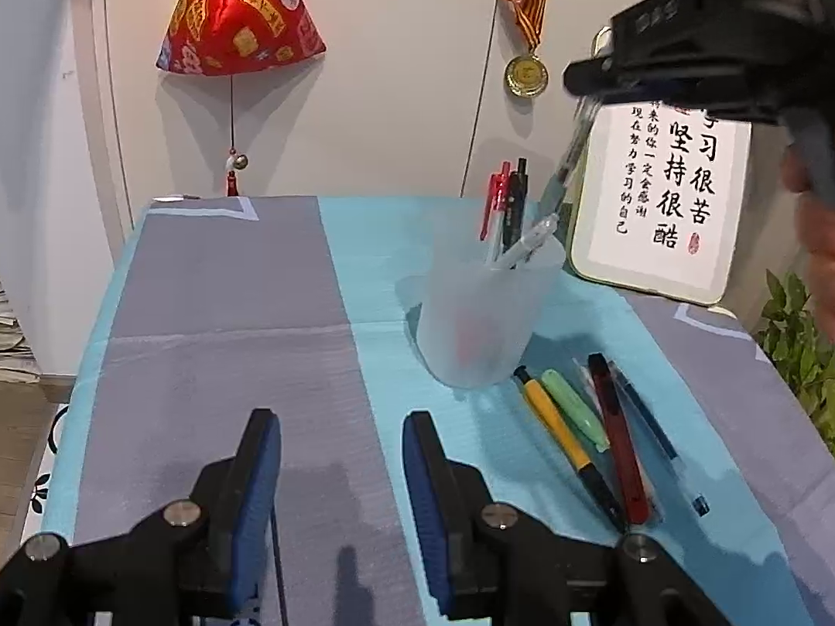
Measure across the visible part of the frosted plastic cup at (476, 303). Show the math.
Physical size ≈ 7.1 cm
Edge pixels: (424, 287), (536, 322)
Apparent size = √((536 - 424)² + (322 - 287)²) = 117 px
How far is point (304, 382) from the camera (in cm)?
28.8
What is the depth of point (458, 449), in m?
0.26
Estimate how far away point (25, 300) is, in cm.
68.4
